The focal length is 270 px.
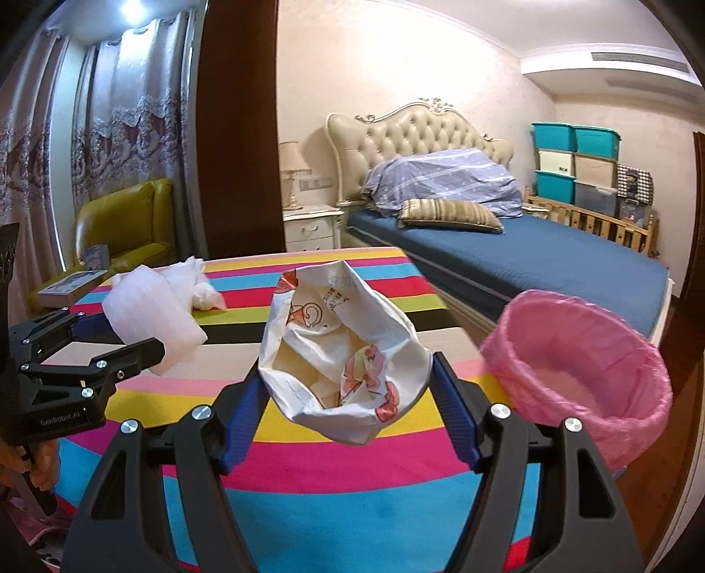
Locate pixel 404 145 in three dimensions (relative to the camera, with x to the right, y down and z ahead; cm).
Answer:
(43.0, -117.8, 197.2)

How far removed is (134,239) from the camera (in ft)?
4.11

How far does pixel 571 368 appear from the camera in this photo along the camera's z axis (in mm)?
289

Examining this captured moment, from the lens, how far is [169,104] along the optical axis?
4.017ft

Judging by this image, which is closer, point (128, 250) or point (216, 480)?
point (216, 480)

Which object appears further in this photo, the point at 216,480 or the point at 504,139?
the point at 504,139

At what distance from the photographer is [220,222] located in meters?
0.79

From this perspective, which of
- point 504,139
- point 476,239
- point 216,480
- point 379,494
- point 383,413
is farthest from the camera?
point 504,139

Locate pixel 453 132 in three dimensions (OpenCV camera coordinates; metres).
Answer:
(0.923, -1.434, 2.060)

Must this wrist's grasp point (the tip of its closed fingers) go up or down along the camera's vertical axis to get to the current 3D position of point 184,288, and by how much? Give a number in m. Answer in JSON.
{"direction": "up", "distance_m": 0.038}

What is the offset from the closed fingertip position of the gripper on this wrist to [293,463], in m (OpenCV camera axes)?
(-0.040, 0.081, 0.024)

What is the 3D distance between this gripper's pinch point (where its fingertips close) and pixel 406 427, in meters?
0.09

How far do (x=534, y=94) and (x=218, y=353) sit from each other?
14.167 feet

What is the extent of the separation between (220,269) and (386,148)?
6.124ft

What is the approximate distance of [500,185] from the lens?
1.73m

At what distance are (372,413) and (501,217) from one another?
6.624 ft

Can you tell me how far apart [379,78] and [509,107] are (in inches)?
68.31

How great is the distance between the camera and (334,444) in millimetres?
170

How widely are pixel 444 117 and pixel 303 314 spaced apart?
2604mm

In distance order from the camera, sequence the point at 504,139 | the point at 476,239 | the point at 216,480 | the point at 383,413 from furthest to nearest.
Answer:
the point at 504,139
the point at 476,239
the point at 383,413
the point at 216,480

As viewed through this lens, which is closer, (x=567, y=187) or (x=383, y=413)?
(x=383, y=413)

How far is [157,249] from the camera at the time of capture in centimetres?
118.9

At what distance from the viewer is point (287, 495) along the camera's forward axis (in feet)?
0.43

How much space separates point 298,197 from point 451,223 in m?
1.20

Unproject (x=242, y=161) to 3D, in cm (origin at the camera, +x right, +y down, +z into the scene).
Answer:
(-34.6, -40.2, 74.0)

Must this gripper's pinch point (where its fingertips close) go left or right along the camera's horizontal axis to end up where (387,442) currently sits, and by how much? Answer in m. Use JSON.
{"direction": "right", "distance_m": 0.024}

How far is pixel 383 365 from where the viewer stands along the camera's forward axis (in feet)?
0.30
